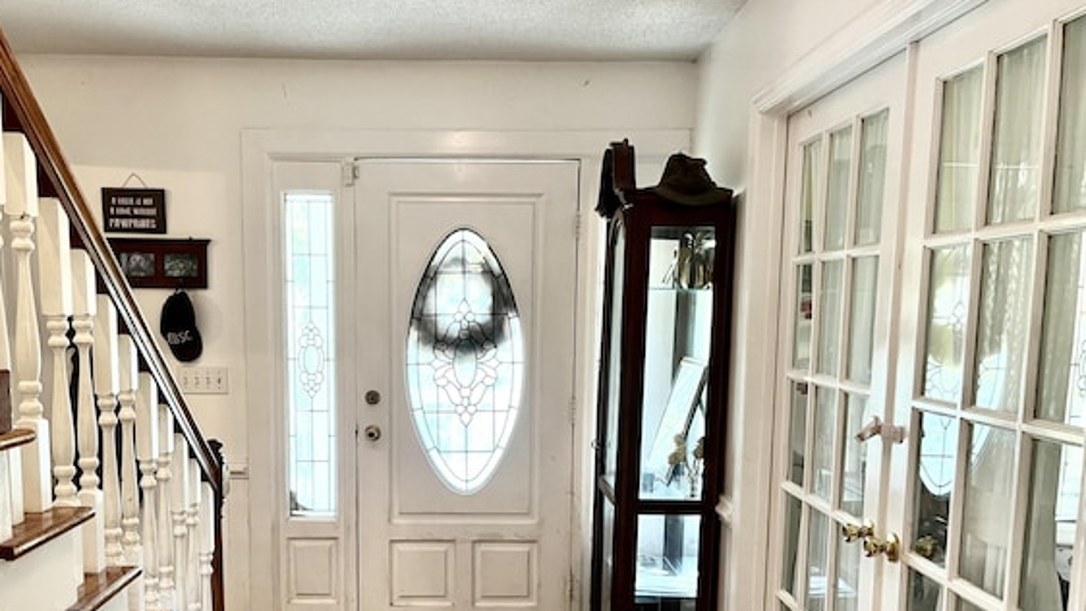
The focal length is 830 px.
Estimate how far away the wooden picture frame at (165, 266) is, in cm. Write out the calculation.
Edge pixels: (109, 244), (209, 245)
True size ≈ 39.0 cm
Size in the image = √((209 − 109)² + (245 − 244)²) = 100 px
Distance from the camera = focal length × true size ÷ size in the image = 830 × 39.0 ÷ 100 = 323.7 cm
